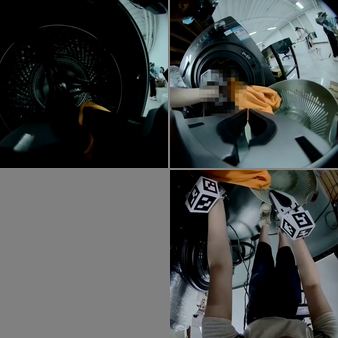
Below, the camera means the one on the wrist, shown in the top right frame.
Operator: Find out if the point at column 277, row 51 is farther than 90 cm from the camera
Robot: no
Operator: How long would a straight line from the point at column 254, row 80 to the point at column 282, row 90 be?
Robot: 18.2 cm
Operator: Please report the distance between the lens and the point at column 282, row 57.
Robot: 253.0 cm
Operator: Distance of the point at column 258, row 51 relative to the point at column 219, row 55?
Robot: 21.3 cm
